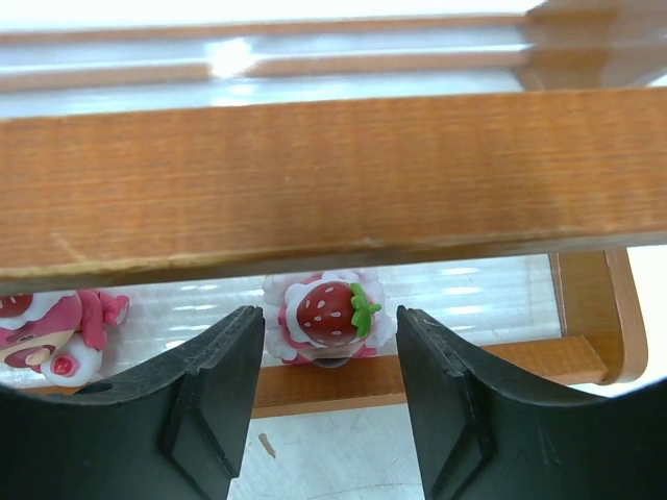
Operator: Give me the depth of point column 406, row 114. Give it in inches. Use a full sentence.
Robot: Along the camera's viewing axis, point column 406, row 114 is 2.0 inches out.
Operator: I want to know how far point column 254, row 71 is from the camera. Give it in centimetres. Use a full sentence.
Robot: The z-distance from the camera to point column 254, row 71 is 22.0 centimetres.
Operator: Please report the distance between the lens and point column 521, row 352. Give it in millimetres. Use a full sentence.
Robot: Point column 521, row 352 has a depth from the camera of 186 millimetres.
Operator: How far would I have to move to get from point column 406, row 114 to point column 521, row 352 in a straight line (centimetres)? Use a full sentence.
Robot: The distance from point column 406, row 114 to point column 521, row 352 is 16.9 centimetres.
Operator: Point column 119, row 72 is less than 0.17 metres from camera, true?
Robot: No.
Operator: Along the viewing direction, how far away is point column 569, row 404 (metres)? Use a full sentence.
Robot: The distance between the lens and point column 569, row 404 is 0.051 metres.
